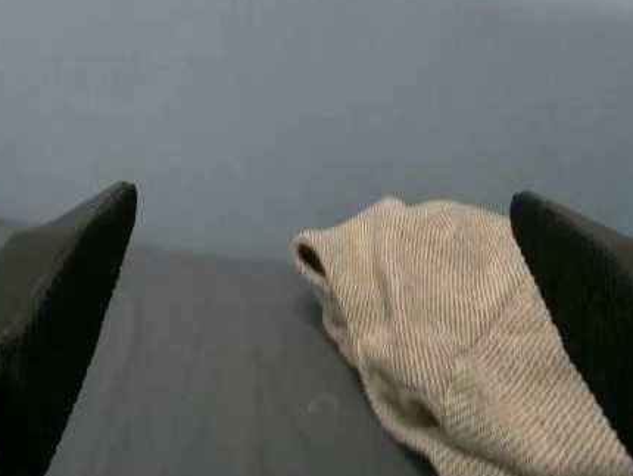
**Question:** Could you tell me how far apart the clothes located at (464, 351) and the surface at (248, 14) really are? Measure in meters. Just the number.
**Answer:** 0.44

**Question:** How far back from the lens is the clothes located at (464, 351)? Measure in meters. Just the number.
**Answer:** 0.44

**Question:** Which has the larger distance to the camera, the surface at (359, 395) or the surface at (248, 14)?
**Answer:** surface at (248, 14)

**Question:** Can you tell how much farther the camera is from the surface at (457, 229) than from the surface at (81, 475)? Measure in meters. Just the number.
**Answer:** 0.17

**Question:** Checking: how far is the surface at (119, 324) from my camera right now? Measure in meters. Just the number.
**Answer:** 0.53

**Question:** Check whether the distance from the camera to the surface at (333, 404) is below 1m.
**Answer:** Yes.

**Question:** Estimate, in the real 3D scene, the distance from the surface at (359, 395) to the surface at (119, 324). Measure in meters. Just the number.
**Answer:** 0.27

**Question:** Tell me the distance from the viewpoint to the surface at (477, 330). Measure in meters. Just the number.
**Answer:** 0.45

